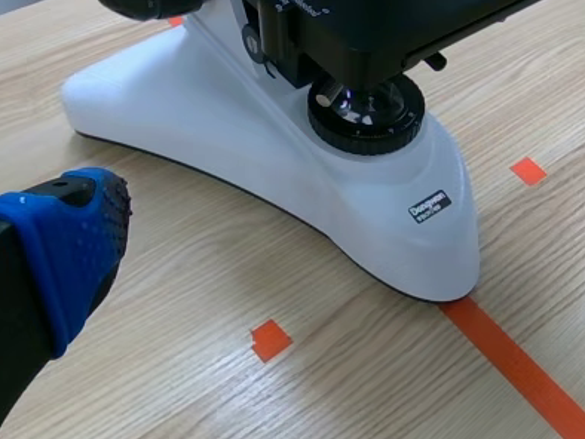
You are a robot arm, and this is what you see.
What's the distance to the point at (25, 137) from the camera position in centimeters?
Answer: About 42.3 cm.
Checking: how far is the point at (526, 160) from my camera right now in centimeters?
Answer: About 40.4 cm.
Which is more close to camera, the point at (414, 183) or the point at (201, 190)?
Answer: The point at (414, 183).
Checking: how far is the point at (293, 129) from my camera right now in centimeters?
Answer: About 32.6 cm.
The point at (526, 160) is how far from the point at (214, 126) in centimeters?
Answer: About 21.9 cm.
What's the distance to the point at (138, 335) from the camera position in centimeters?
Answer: About 33.1 cm.
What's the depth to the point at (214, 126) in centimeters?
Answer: About 35.2 cm.
